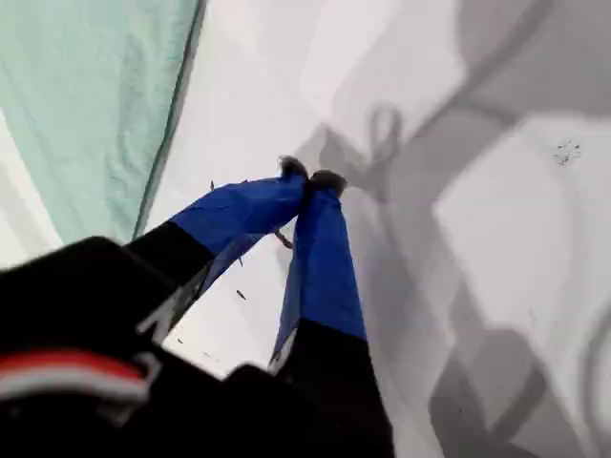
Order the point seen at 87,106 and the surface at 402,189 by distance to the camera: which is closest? The surface at 402,189
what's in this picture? a black gripper with blue-wrapped fingers is over a white surface with some dark specks on it, and there's a piece of light green fabric at the upper left.
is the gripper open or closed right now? closed, or very nearly
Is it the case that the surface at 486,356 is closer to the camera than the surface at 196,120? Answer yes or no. Yes
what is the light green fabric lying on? it's lying on a white surface.
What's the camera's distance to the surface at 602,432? 0.149 metres
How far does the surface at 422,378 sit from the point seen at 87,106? 0.236 metres
